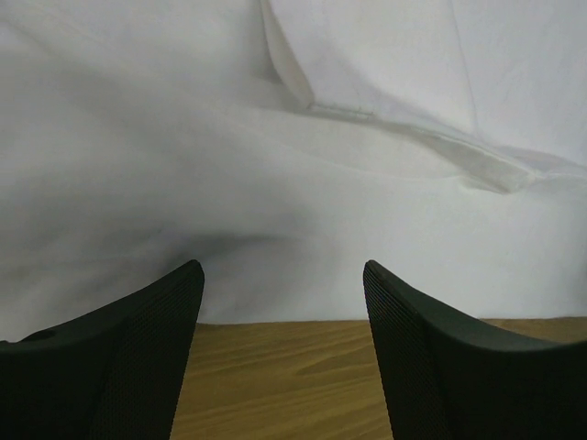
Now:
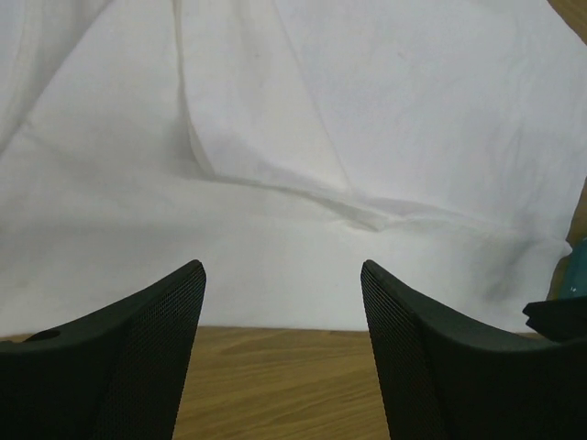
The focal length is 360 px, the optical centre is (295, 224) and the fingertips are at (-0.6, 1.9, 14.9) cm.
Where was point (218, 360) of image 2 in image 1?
[295, 382]
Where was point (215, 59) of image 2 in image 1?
out of view
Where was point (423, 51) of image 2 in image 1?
out of view
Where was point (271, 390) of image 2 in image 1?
[350, 409]
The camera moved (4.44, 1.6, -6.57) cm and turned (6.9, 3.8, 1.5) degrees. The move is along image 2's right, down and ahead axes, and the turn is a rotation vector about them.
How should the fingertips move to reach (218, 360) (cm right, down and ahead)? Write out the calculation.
Match in image 1: (295, 382)
Lens distortion: small
Corrected for the turn = (295, 382) rotated by (-6.9, -3.8, -1.5) degrees = (275, 438)
Shift in y = 438 - 360 = 78 px
Pixels from centre = 438 - 224 = 214 px
Depth = (focal length * move down - pixels from centre * move ahead) / shift = (360 * 1.6 - 214 * (-6.57)) / 78 = (576 - (-1405.98)) / 78 = 1981.98 / 78 = 25.4 cm
Right of the camera = (x - centre x) * depth / focal length = (218 - 295) * 25.4 / 360 = -5.4 cm
Down from the camera = (y - centre y) * depth / focal length = (360 - 224) * 25.4 / 360 = 9.6 cm
Offset = (right, down, depth) - fingertips = (-5.4, 9.6, 25.4) - (-0.6, 1.9, 14.9) = (-4.8, 7.7, 10.5) cm
Is that point where the fingertips would close? no
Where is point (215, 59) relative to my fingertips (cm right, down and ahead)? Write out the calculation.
Match in image 1: out of view, so can't triangulate
Depth: about 21.3 cm
Right of the camera: about -4.8 cm
Down from the camera: about -9.9 cm
Offset = (right, down, depth) - fingertips = (-4.8, -9.9, 21.3) - (-0.6, 1.9, 14.9) = (-4.2, -11.8, 6.4) cm
Is that point where the fingertips would close? no
